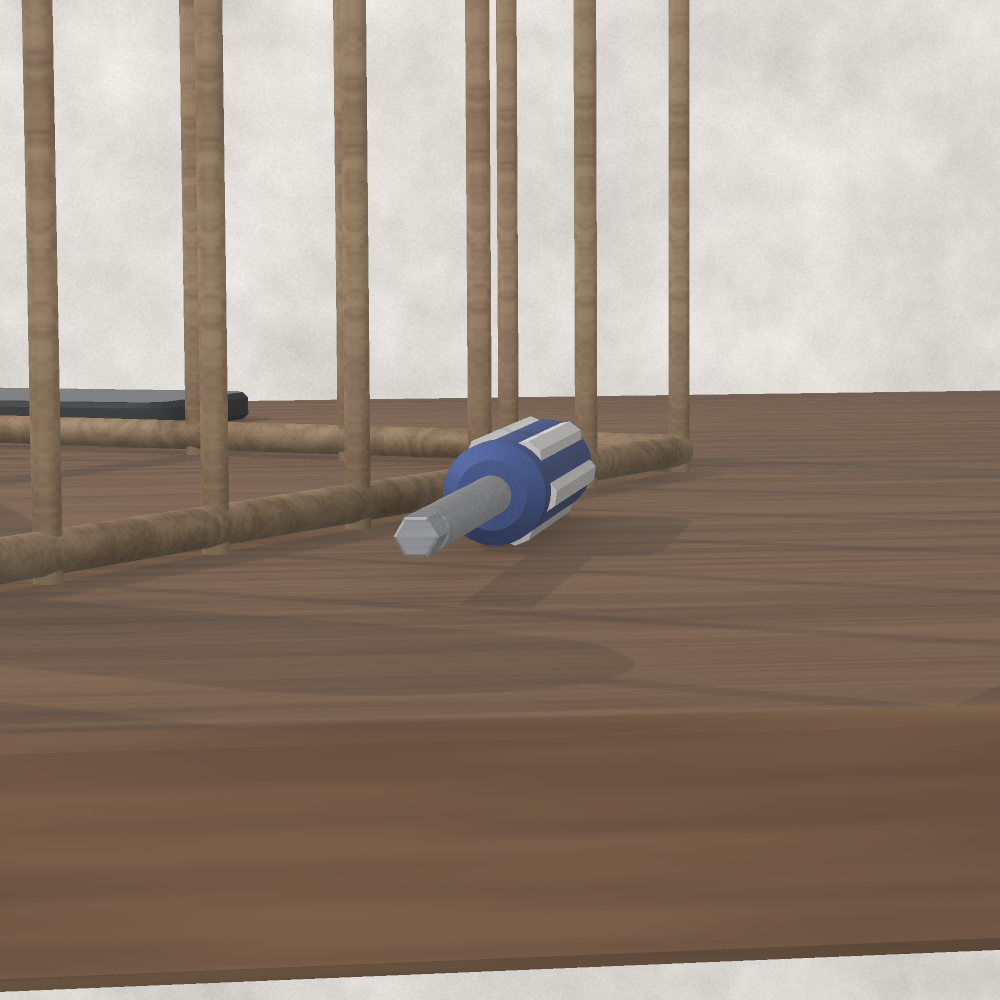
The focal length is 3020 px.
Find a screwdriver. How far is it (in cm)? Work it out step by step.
Location: (504, 488)
Endpoints: (470, 444), (512, 543)
Apparent span = sqrt((512 - 470)^2 + (543 - 444)^2) = 108 px
Actual span: about 1.9 cm
Distance = focal length * actual span / apparent span = 3020 * 1.9 / 108 = 53.1 cm
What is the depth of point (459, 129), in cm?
119.9
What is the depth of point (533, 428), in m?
0.579
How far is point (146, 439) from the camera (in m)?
0.782
